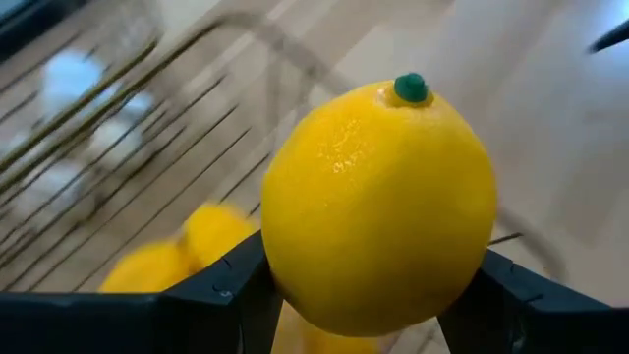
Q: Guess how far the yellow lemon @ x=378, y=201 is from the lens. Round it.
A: 6 cm
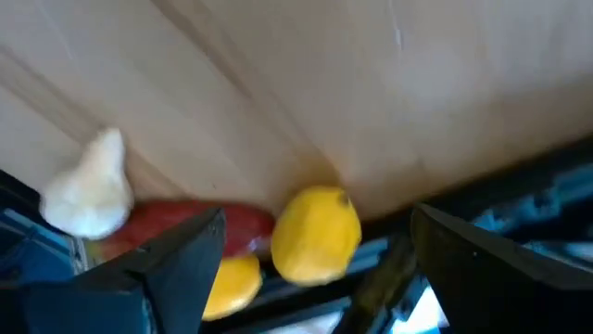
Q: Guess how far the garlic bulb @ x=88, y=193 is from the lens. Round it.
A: 17 cm
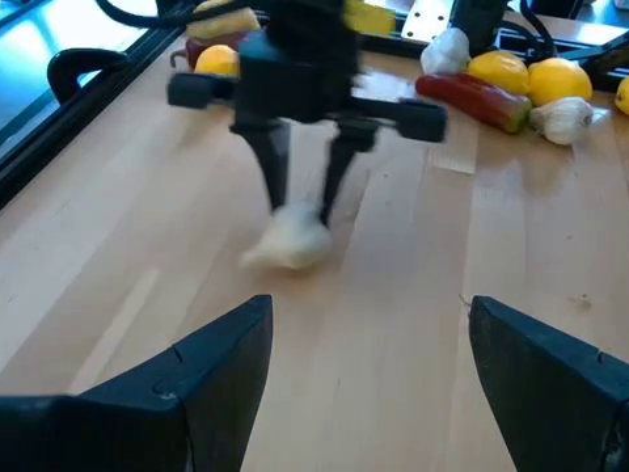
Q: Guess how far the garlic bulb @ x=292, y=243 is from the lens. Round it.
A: 31 cm
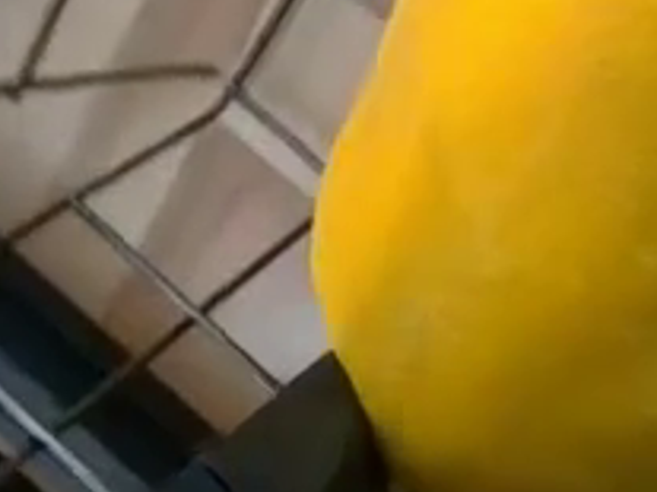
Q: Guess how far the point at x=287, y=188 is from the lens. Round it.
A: 19 cm
